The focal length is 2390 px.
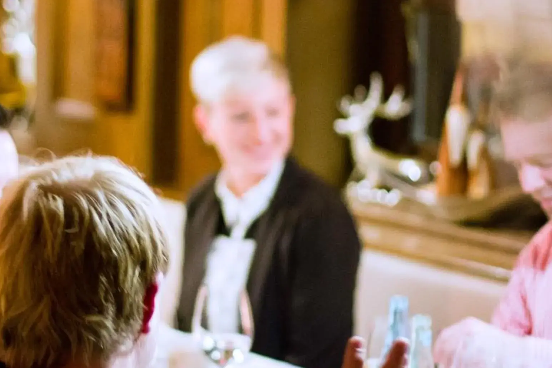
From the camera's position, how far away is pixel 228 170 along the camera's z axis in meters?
6.47

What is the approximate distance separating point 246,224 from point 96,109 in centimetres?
391

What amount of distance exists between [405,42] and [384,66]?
194mm

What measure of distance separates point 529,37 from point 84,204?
4.35 m

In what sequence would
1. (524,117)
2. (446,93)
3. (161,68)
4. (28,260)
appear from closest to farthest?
(28,260) → (524,117) → (446,93) → (161,68)

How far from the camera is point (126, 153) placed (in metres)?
9.81

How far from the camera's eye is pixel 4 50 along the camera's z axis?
12.4 m

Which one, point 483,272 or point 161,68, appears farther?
point 161,68

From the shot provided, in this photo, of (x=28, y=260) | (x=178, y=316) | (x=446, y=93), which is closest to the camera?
(x=28, y=260)

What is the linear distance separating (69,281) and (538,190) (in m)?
2.65

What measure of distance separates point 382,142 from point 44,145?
2712 mm

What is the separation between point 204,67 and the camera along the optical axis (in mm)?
6563

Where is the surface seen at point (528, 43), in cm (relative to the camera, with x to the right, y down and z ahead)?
(73, -41, 697)

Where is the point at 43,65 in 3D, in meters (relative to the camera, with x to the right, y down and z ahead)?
(-1.04, -0.53, 10.75)

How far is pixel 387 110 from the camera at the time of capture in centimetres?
822

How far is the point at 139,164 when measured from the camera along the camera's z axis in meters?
9.53

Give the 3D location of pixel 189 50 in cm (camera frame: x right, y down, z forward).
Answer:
(-34, -52, 933)

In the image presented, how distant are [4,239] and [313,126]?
18.6 feet

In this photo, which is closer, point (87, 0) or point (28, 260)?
point (28, 260)

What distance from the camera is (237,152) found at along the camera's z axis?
636cm

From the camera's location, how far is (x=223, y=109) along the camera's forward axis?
642 cm

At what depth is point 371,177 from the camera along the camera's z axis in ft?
26.7

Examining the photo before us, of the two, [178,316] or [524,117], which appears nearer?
[524,117]
